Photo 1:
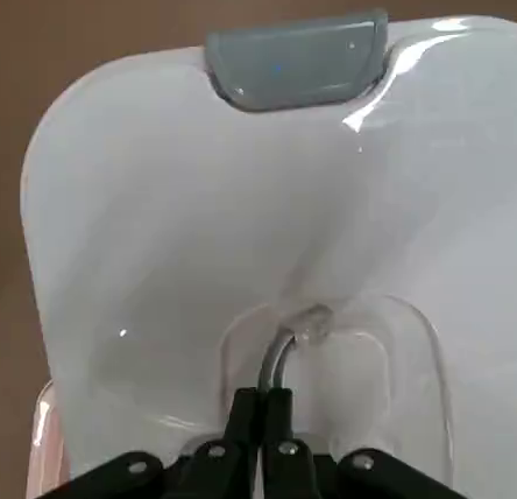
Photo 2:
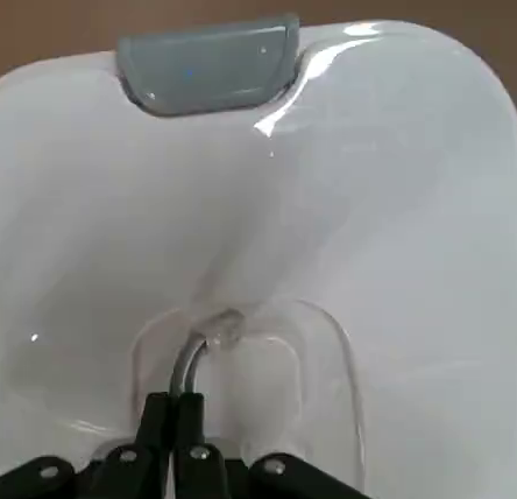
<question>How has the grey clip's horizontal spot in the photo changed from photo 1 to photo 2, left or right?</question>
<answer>left</answer>
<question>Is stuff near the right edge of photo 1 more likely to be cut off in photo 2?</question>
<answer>no</answer>
